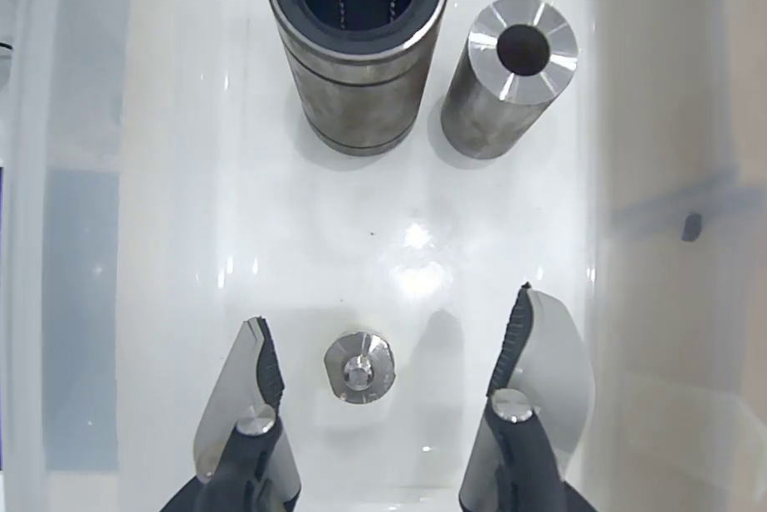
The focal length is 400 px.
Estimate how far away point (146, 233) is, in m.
0.172
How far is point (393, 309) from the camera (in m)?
0.181
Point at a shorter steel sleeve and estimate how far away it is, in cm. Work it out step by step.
Pixel: (511, 81)
Edges: (459, 61), (557, 97)
Span in pixels = √((557 - 459)² + (97 - 61)²) = 104 px
Actual span ≈ 3.6 cm
Distance = focal length · actual span / span in pixels = 400 · 3.6 / 104 = 13.8 cm
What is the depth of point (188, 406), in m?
0.175
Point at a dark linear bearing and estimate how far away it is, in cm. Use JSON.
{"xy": [357, 51], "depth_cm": 10.7}
